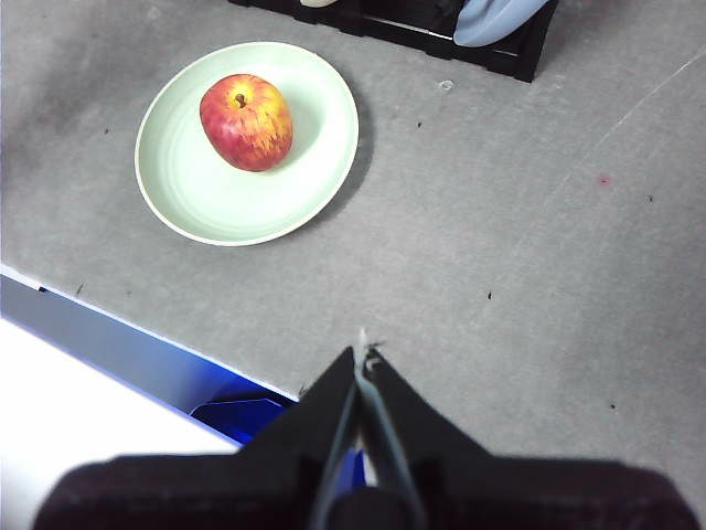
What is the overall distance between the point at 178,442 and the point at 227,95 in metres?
0.28

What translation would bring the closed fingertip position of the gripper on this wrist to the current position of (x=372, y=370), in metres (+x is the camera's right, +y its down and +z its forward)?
(0.003, -0.001, -0.021)

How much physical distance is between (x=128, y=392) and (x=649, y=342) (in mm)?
405

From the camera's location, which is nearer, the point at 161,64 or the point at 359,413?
the point at 359,413

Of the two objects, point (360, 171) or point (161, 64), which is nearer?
point (360, 171)

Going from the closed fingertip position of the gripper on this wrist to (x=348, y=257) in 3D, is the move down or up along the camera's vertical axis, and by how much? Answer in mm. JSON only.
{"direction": "up", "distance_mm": 30}

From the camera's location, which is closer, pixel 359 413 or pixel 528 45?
pixel 359 413

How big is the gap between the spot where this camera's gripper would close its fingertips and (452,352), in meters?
0.26

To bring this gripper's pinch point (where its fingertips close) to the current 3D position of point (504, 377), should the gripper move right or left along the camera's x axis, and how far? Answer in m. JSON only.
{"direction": "right", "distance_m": 0.105}

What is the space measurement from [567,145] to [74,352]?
17.79 inches

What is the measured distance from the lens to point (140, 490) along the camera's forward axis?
2.07 inches

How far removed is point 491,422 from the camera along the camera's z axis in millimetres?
359

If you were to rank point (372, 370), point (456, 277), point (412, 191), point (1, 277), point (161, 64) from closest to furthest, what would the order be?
point (372, 370) → point (456, 277) → point (412, 191) → point (1, 277) → point (161, 64)

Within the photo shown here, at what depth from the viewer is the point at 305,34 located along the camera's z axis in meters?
0.49

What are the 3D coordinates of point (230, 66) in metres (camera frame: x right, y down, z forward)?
(-0.124, -0.184, 0.468)

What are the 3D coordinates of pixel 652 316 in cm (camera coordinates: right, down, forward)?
(21.3, 3.9, 36.7)

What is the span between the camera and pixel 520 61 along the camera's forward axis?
1.396 feet

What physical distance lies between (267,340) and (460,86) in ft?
0.92

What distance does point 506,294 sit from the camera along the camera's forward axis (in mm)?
386

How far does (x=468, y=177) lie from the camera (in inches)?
16.57

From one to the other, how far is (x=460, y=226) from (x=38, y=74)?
462 millimetres

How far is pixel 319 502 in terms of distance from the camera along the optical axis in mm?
75

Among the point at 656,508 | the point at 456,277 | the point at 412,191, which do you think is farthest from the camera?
the point at 412,191

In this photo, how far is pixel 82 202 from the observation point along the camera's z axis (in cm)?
46.2

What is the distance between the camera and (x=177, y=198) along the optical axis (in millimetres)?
438

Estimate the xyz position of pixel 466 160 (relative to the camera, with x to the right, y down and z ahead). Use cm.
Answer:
(8.9, -8.8, 42.6)

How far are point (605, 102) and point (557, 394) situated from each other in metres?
0.25
